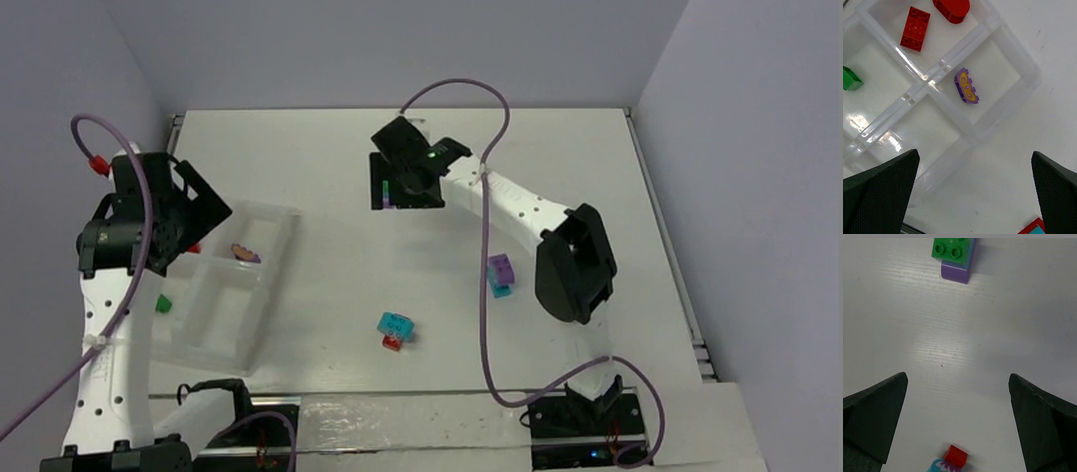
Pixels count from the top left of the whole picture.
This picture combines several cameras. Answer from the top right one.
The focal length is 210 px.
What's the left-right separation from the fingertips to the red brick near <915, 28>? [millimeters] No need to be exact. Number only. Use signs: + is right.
-103
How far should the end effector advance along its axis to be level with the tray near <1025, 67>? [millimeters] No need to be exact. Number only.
246
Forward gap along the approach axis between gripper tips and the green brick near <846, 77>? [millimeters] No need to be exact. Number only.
158
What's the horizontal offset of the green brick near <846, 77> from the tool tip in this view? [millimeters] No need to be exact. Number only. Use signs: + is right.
-190
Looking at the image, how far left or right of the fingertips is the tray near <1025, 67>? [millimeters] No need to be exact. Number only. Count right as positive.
81
